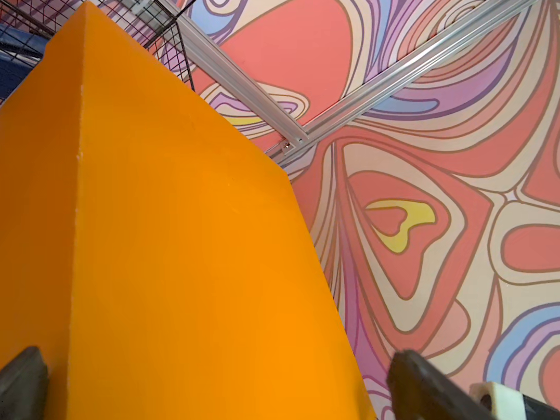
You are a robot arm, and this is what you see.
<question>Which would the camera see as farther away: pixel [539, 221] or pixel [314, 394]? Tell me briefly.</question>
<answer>It's pixel [539, 221].</answer>
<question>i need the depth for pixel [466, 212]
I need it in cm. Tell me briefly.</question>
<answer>It's 60.6 cm away.</answer>
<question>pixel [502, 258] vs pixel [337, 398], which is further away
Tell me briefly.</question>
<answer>Pixel [502, 258] is the farther one.</answer>
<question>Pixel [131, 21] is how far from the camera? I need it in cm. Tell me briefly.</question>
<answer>I'd estimate 37.8 cm.</answer>
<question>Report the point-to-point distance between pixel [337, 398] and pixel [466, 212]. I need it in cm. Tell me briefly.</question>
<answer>My estimate is 45.9 cm.</answer>
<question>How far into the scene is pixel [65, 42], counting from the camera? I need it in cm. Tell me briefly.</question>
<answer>It's about 15.6 cm away.</answer>
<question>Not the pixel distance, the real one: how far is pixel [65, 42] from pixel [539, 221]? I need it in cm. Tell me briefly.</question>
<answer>That's roughly 62.3 cm.</answer>
